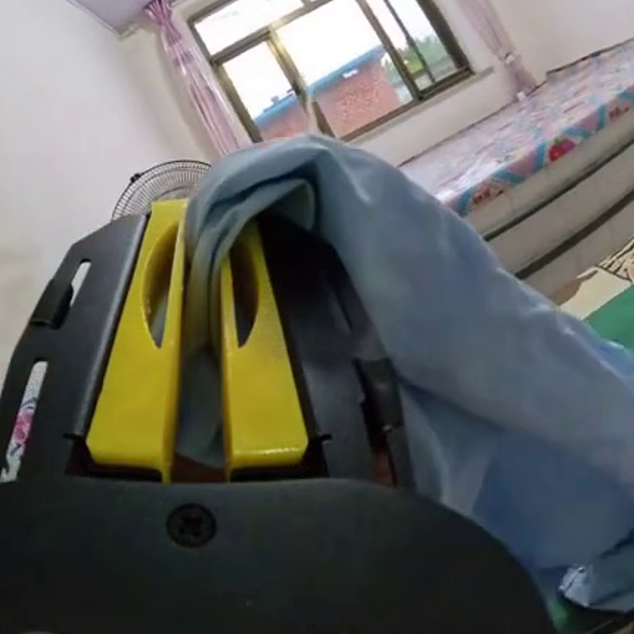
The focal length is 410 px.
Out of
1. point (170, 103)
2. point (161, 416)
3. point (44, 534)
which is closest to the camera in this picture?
point (44, 534)

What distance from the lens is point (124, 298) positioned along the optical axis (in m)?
0.08

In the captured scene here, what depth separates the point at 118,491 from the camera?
5.3 centimetres

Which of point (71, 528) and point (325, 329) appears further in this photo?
point (325, 329)

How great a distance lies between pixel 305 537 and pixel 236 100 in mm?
3988

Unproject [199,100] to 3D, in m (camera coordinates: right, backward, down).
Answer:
(-0.954, -3.111, -1.833)

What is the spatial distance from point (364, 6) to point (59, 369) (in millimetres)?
4301

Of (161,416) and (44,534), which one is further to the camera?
(161,416)

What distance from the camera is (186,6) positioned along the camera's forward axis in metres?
2.92

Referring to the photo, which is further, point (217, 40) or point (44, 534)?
point (217, 40)

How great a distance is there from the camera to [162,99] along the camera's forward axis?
3.10 metres

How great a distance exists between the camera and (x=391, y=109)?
360.3cm

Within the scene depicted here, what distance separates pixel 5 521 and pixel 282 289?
0.07 meters

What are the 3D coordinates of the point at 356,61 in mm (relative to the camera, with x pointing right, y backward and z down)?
(476, -3420, -2320)

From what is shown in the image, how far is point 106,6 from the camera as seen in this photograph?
2403 millimetres

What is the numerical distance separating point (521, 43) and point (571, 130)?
239.7 cm

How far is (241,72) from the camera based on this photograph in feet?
10.97

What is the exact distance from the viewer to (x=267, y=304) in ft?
0.30

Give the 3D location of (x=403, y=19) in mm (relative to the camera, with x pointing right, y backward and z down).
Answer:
(991, -3312, -2712)

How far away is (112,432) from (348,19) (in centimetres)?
423.2

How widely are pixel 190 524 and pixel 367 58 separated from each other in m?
4.17

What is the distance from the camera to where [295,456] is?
7.2 cm

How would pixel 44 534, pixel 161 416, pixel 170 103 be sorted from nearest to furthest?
pixel 44 534 < pixel 161 416 < pixel 170 103
